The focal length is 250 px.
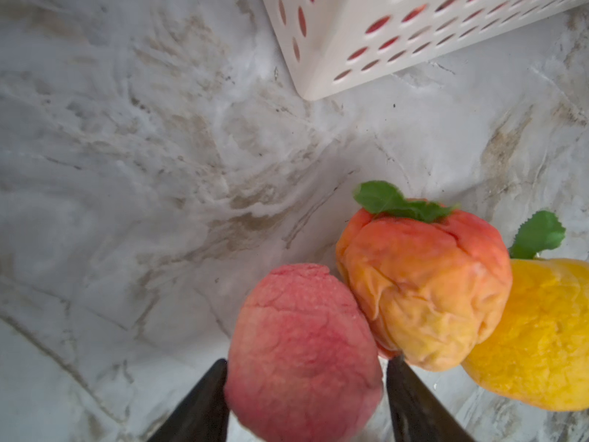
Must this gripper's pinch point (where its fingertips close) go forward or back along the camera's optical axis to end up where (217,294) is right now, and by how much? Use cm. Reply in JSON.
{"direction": "forward", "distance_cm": 3.0}

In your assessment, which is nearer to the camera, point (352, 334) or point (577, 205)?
point (352, 334)

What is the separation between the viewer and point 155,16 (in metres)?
0.12

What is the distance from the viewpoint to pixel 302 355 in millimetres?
72

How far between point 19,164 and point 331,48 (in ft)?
0.43

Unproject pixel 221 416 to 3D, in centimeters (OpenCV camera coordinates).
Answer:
(-2.2, 5.5, 7.4)

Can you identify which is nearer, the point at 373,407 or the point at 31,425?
the point at 373,407

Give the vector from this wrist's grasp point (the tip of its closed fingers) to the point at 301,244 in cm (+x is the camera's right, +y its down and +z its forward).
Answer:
(-0.3, -4.2, 3.7)

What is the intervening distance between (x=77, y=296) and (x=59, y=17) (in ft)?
0.36

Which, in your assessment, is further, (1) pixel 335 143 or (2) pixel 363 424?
(1) pixel 335 143

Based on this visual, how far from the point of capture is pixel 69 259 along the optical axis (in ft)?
0.37

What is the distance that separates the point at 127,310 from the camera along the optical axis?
0.12 metres

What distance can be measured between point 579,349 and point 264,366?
0.389ft

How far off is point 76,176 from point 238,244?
72mm

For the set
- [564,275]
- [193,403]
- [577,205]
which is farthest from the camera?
[577,205]

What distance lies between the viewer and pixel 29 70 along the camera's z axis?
0.11 meters

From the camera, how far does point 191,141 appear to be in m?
0.12

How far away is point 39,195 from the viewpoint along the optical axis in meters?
0.11

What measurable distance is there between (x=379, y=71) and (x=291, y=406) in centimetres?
13.4

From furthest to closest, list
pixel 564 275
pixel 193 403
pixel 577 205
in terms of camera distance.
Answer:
pixel 577 205 → pixel 564 275 → pixel 193 403

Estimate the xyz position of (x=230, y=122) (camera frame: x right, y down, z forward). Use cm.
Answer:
(-3.1, -4.4, 12.4)

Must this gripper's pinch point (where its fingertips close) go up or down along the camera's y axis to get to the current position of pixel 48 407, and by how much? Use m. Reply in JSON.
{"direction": "down", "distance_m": 0.021}

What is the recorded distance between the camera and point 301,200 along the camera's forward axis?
5.13 inches

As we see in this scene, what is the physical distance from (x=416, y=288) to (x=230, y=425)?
0.07m

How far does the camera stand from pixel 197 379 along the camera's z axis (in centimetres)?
12.1

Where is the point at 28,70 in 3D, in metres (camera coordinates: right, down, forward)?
(-0.107, -0.057, 0.111)

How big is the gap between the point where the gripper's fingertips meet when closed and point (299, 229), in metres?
0.06
